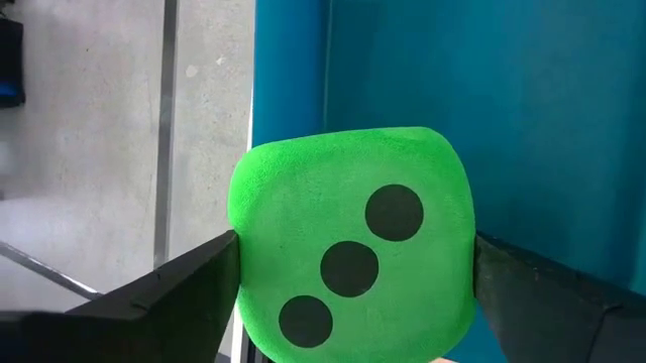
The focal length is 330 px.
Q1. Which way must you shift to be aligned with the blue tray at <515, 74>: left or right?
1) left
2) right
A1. 2

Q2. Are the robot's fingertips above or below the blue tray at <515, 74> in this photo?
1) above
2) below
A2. 2

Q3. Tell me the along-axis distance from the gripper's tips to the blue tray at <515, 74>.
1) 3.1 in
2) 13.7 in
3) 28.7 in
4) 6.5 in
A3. 1

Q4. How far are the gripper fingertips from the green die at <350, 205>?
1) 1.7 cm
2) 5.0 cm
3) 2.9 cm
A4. 1

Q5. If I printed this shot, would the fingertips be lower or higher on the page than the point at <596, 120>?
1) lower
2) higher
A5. 1

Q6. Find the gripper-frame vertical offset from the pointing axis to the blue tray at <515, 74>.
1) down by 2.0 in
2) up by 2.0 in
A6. 2

